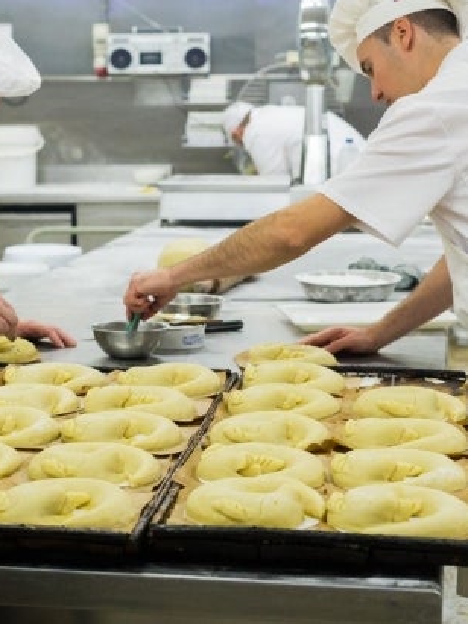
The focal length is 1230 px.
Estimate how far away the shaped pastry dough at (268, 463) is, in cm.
173.5
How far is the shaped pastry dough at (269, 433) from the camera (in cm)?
190.7
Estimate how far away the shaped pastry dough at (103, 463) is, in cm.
175.7
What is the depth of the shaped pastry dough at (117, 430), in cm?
193.3
